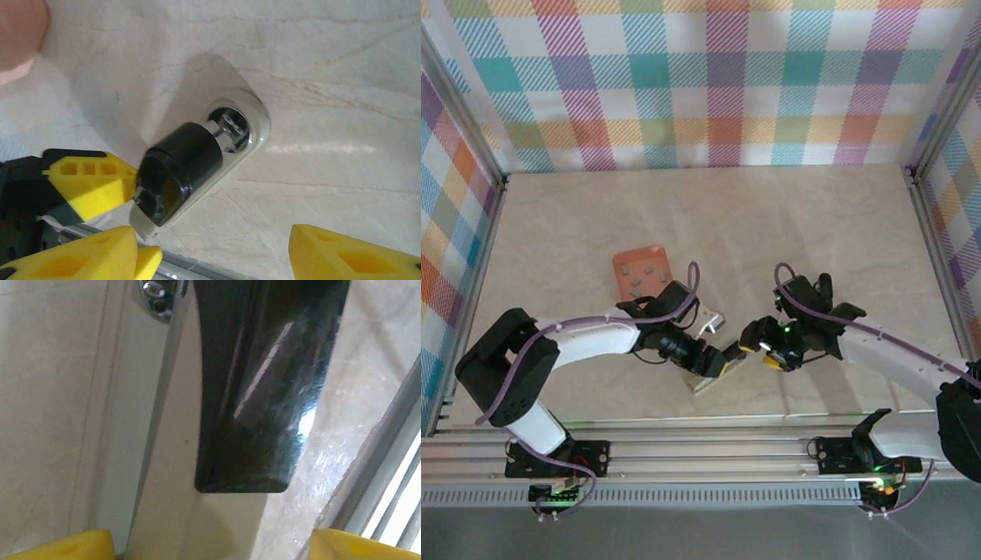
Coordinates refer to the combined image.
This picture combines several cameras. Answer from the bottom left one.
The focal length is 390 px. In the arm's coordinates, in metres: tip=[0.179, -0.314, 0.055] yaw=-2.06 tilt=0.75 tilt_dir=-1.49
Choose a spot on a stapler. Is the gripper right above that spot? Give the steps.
Stapler: pixel (269, 343)
Spot straight below the gripper: (211, 550)
Gap right in the picture: about -0.003 m
Gap up in the picture: about 0.047 m
Picture right, in the arm's axes = (cos(yaw), sin(yaw)) = (cos(-2.06), sin(-2.06)) = (-0.470, -0.883)
Picture up, in the arm's axes = (-sin(yaw), cos(yaw)) = (0.883, -0.470)
Move = gap right * picture right + gap up * picture up = -0.003 * (-0.470, -0.883) + 0.047 * (0.883, -0.470) = (0.043, -0.019) m
Goal = tip + move = (0.179, -0.314) + (0.043, -0.019) = (0.222, -0.333) m
Length of the move = sqrt(0.043^2 + (-0.019)^2) = 0.047 m
Lined up (within 0.02 m)? 0.047 >= 0.02, so no
